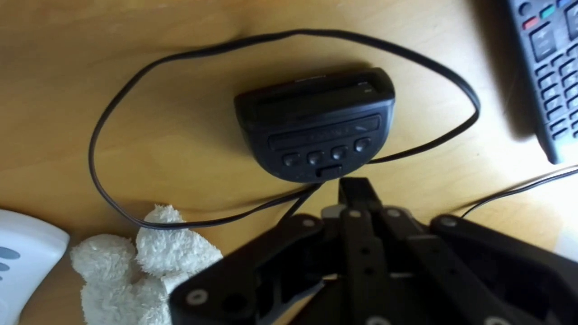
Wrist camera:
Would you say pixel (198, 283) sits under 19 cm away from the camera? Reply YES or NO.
YES
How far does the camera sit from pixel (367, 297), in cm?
7.6
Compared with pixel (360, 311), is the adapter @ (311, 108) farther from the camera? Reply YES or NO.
YES
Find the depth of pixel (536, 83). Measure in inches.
8.9
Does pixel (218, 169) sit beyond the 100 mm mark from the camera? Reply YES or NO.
YES
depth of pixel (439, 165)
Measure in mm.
276
